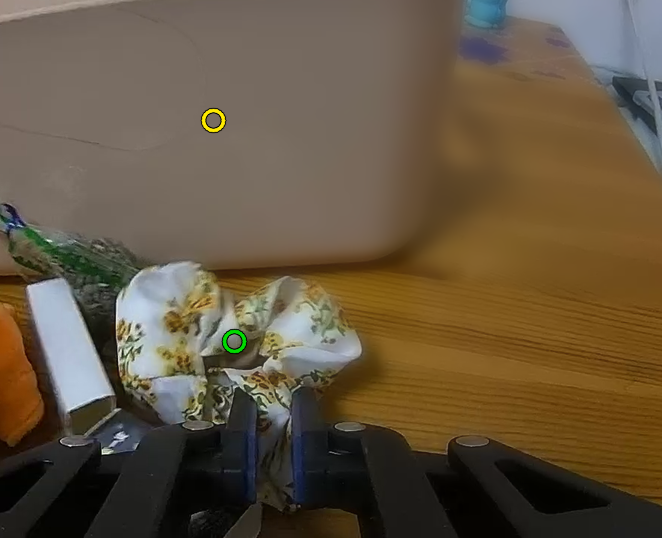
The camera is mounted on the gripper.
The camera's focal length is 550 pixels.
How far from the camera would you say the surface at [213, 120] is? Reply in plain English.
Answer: It's roughly 6.6 inches from the lens.
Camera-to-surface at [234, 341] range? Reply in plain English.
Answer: 5.7 inches from the camera.
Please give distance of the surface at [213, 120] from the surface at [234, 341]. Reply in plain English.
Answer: Close to 2.8 inches.
